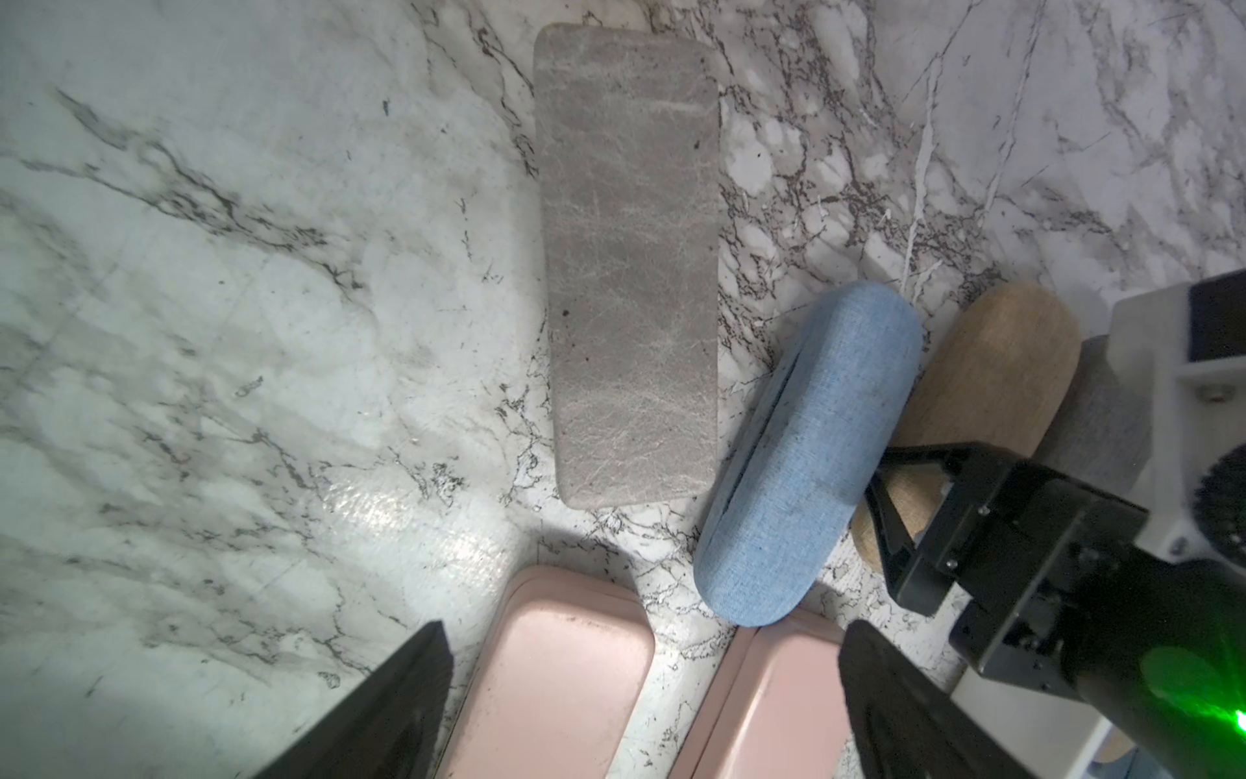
will need to grip the light blue case, how wide is it
[centimeters] 5.6
What's the span of the light blue case along its longest direction in centimeters? 15.2
So how far away from us is the light blue case in this picture in centimeters? 18.3
